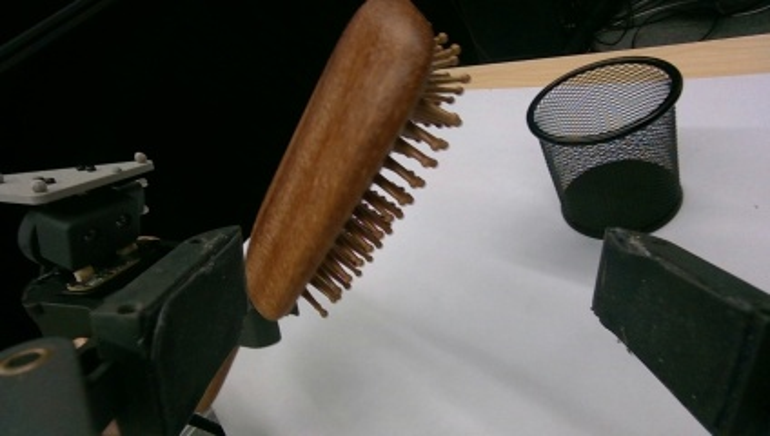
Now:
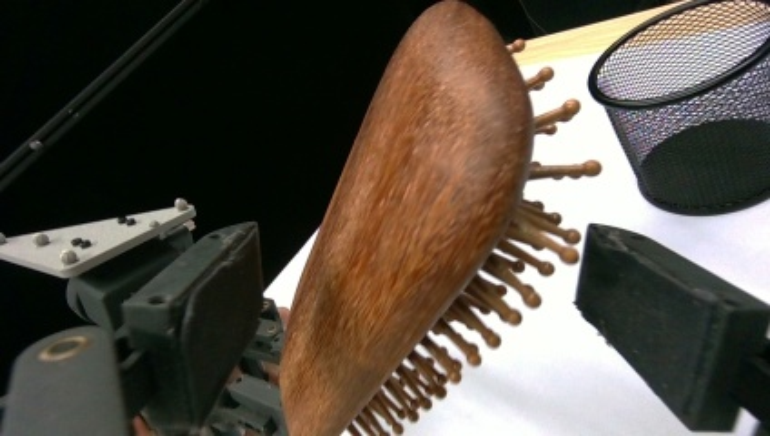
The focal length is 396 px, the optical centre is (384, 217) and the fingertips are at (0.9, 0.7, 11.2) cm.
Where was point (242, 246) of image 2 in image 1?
[224, 250]
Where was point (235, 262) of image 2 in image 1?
[215, 268]
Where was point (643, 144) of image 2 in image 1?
[568, 175]
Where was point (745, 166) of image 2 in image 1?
[644, 200]
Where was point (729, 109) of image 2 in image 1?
[635, 153]
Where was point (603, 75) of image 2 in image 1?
[539, 111]
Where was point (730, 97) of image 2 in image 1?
[637, 143]
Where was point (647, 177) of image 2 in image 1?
[569, 203]
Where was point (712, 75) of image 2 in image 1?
[627, 123]
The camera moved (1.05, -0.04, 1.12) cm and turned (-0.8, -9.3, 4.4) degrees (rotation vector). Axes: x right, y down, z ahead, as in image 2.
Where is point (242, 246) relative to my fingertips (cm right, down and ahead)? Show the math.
In image 1: (224, 250)
Lens distortion: small
Without the rotation = (224, 250) rotated by (0.8, 9.3, -4.4) degrees = (297, 252)
Shift in x = 297 − 242 = 55 px
Pixels from centre = 297 − 384 = -87 px
Depth = (focal length × move right − pixels from centre × move ahead) / shift = (396 × 1.05 − (-87) × 1.12) / 55 = (415.8 − (-97.44)) / 55 = 513.24 / 55 = 9.3 cm
Right of the camera = (x − centre x) × depth / focal length = (242 − 384) × 9.3 / 396 = -3.3 cm
Down from the camera = (y − centre y) × depth / focal length = (246 − 217) × 9.3 / 396 = 0.7 cm
Offset = (right, down, depth) − fingertips = (-3.3, 0.7, 9.3) − (0.9, 0.7, 11.2) = (-4.2, 0.0, -1.9) cm
Between the fingers? maybe
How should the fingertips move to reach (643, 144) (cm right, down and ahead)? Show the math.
In image 1: (568, 175)
Lens distortion: small
Without the rotation = (568, 175) rotated by (0.8, 9.3, -4.4) degrees = (649, 147)
Shift in x = 649 − 643 = 6 px, too small to triangulate
Depth ≈ 23.3 cm
Right of the camera ≈ 15.4 cm
Down from the camera ≈ -4.3 cm
Offset = (right, down, depth) − fingertips = (15.4, -4.3, 23.3) − (0.9, 0.7, 11.2) = (14.5, -5.0, 12.1) cm
Between the fingers? no
